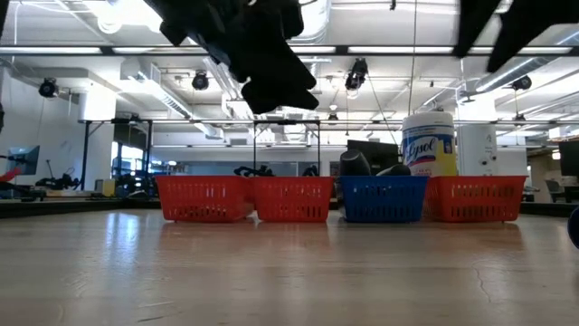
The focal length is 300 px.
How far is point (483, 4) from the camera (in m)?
0.281
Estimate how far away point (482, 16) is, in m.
0.285
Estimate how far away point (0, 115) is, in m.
0.406
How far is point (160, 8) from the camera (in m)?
0.380
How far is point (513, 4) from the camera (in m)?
0.335
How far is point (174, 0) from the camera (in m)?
0.375
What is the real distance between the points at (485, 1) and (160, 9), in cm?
36.9
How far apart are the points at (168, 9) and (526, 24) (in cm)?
41.9
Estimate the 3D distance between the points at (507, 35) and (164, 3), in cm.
40.8
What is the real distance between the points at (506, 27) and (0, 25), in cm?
64.8
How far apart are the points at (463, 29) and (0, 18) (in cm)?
58.8
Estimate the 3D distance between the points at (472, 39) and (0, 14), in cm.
59.7
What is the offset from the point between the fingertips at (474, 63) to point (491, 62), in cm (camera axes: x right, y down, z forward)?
2.6, -0.5, 1.0
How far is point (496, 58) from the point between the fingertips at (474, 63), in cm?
3.0
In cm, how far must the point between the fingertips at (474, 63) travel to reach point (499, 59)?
3.0
